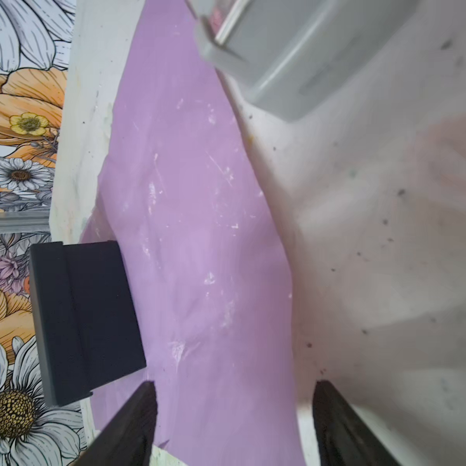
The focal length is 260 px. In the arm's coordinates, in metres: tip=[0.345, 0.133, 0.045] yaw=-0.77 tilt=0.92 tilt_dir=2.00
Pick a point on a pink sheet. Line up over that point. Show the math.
Pink sheet: at (183, 211)
Going straight down, the gripper lands at: (291, 359)
Error right in the image ≈ -0.085 m
Error up in the image ≈ 0.058 m
Image right, in the arm's axes = (cos(yaw), sin(yaw)) = (cos(-0.77), sin(-0.77)) = (0.718, -0.696)
Image up, in the arm's axes = (-sin(yaw), cos(yaw)) = (0.696, 0.718)
Move = error right × image right + error up × image up = -0.085 × (0.718, -0.696) + 0.058 × (0.696, 0.718) = (-0.021, 0.101) m
Target = tip + move = (0.345, 0.133) + (-0.021, 0.101) = (0.324, 0.234) m
Distance to move = √((-0.021)² + 0.101²) = 0.103 m
Lined up already (within 0.02 m)? 0.103 ≥ 0.02, so no
